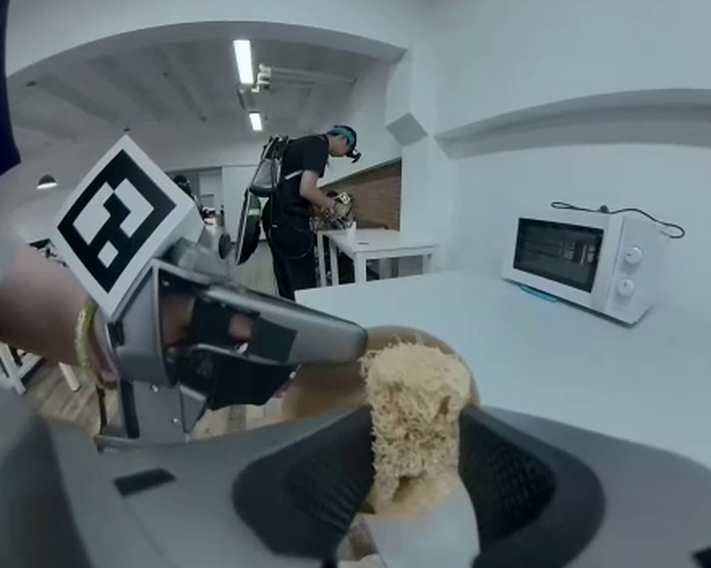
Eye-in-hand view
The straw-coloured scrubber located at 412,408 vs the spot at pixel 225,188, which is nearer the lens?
The straw-coloured scrubber located at 412,408.

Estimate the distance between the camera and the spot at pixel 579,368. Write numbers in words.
Twenty-eight centimetres.

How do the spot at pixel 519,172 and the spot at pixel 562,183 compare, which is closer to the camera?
The spot at pixel 562,183.

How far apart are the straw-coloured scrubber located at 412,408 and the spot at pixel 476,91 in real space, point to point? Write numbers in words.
One hundred sixty-three centimetres.

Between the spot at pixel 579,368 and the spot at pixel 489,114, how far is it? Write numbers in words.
One hundred thirty-two centimetres.

